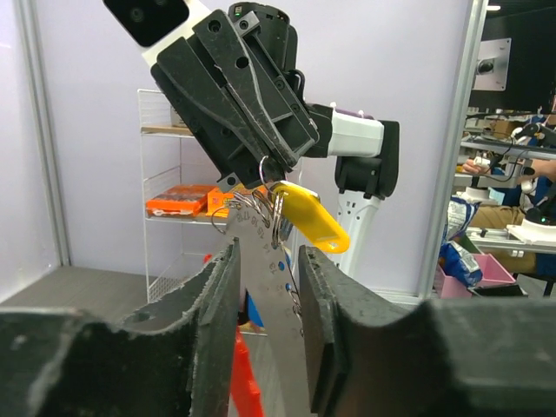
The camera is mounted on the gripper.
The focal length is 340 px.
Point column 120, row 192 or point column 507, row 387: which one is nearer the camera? Point column 507, row 387.
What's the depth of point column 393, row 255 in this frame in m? About 0.896 meters.
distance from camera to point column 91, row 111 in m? About 0.869 meters.
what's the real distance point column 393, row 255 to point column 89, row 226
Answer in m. About 0.842 meters.
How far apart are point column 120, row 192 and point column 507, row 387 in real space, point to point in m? About 0.998 meters.
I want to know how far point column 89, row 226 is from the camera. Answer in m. About 0.961 meters.
